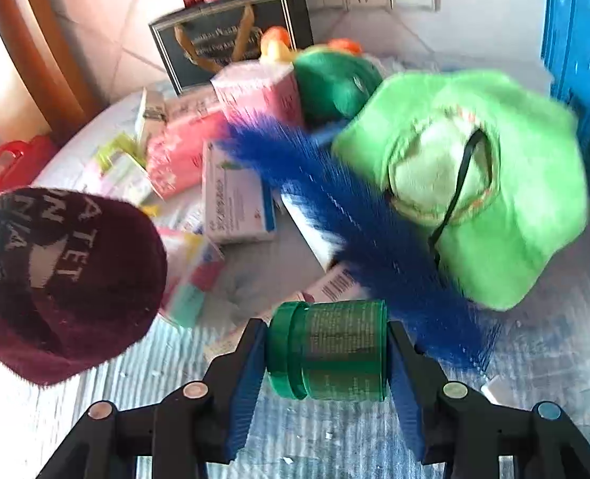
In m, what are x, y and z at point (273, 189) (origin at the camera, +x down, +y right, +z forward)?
(-0.053, -0.023, 0.344)

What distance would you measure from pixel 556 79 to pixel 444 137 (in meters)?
0.233

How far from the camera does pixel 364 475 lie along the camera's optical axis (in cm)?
18.4

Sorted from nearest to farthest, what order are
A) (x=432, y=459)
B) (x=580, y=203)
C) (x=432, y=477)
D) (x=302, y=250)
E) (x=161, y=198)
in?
1. (x=432, y=459)
2. (x=580, y=203)
3. (x=432, y=477)
4. (x=302, y=250)
5. (x=161, y=198)

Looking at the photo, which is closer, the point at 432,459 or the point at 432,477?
the point at 432,459

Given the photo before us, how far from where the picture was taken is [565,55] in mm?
219

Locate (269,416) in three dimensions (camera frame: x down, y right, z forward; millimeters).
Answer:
(137, -22, 227)

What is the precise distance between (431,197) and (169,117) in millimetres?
397

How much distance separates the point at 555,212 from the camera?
0.482 feet

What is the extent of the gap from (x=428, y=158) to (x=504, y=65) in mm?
496

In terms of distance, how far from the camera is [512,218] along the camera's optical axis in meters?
0.182

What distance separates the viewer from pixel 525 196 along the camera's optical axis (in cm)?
16.6

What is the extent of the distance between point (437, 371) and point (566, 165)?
14.6 centimetres

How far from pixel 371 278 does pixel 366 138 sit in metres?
0.118

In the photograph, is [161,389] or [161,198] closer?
[161,389]

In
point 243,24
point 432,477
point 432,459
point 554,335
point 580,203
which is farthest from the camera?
point 243,24

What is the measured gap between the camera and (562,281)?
228 millimetres

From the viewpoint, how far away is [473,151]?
0.617 ft

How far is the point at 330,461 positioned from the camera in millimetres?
196

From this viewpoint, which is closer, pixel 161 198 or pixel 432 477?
pixel 432 477

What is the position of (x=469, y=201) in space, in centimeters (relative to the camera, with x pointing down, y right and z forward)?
(-2.7, 12.0, 20.3)

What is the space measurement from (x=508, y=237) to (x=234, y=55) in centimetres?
51.3

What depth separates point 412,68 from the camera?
502 mm
